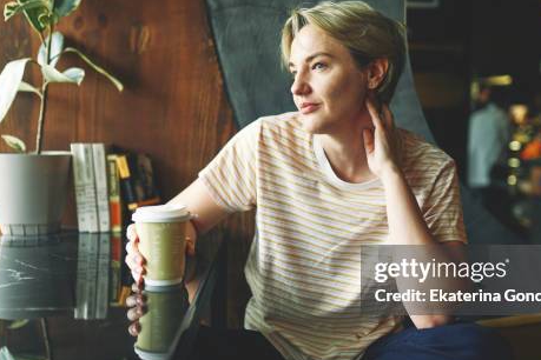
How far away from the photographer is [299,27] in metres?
1.53

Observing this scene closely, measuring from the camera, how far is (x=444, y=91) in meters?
1.97

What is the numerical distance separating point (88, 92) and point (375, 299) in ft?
3.54

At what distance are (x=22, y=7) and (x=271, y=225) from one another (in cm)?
87

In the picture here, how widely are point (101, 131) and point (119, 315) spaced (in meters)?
0.99

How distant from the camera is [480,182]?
2.84 metres

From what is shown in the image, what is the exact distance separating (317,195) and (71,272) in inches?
23.2

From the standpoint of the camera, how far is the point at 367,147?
146 cm

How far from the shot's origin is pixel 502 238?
1.91 meters

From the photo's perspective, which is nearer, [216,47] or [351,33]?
[351,33]

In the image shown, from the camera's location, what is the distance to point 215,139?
6.21 feet

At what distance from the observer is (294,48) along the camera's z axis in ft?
4.93

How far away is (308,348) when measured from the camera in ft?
4.69

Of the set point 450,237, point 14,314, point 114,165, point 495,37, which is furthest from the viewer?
point 495,37

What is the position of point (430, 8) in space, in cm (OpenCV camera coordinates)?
(52, -56, 198)

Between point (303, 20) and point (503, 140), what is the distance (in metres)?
2.55

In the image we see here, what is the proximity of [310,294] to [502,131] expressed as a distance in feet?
9.07

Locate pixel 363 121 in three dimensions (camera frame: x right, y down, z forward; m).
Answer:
(0.23, -0.15, 1.51)

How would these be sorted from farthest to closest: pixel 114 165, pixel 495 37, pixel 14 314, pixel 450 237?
pixel 495 37 > pixel 114 165 > pixel 450 237 > pixel 14 314

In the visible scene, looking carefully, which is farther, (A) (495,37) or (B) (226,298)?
(A) (495,37)

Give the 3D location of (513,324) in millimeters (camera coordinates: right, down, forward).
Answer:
(631, 375, 1540)

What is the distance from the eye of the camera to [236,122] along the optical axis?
188 centimetres

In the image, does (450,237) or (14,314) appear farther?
(450,237)
